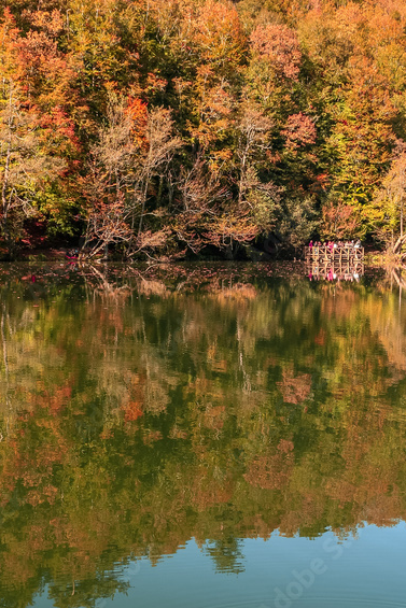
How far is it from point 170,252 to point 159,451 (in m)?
37.3

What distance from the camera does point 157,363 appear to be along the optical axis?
67.8 feet

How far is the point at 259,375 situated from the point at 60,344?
6.04 metres

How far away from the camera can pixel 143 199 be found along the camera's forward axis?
1805 inches

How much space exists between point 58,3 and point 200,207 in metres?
16.5

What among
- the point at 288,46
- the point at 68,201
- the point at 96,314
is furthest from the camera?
the point at 288,46

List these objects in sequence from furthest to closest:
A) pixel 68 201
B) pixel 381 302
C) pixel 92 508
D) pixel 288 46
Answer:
1. pixel 288 46
2. pixel 68 201
3. pixel 381 302
4. pixel 92 508

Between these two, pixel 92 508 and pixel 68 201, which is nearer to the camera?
pixel 92 508

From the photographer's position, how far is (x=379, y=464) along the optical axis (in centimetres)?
1338

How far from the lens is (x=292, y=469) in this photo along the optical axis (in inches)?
507

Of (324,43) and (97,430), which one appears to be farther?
(324,43)

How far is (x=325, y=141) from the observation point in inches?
2454

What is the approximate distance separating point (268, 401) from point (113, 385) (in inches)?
140

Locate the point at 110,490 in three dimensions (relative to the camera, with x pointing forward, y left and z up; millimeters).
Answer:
(11567, 1347, -2690)

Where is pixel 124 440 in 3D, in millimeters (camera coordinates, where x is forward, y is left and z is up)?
(13917, 1381, -2385)

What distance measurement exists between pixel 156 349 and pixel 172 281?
19.0 m

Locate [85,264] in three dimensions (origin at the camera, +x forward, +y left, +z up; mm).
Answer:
(45457, 6848, 2334)

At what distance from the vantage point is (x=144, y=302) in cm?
3208

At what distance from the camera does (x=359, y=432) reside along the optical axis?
593 inches

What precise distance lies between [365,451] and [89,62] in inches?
1579

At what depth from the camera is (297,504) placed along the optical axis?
1165 centimetres

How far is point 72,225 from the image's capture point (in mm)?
49630
